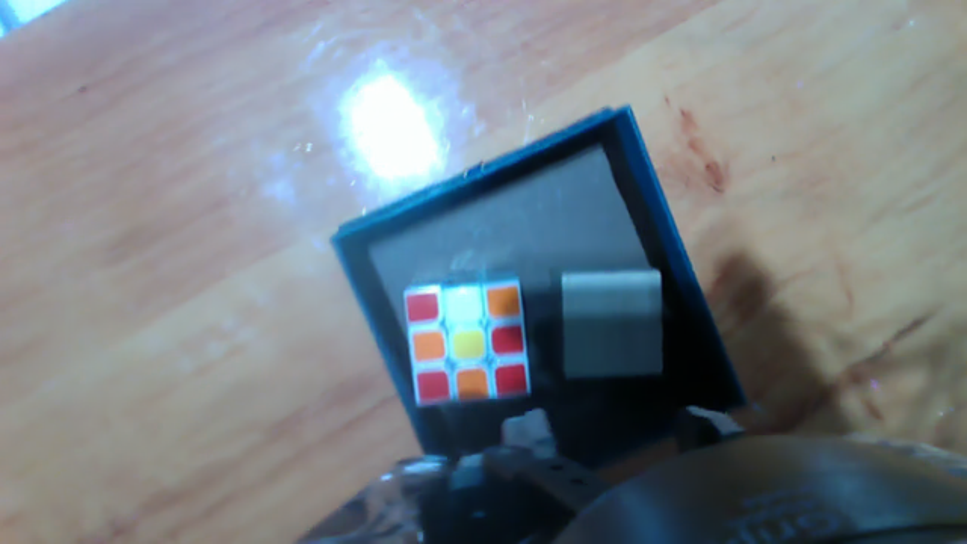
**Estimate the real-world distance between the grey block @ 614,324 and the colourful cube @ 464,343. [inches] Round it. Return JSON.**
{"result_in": 3}

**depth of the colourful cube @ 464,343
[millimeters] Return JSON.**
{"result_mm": 322}

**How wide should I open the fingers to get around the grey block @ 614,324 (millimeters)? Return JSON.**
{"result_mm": 48}

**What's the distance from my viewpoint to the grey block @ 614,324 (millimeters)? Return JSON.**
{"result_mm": 332}

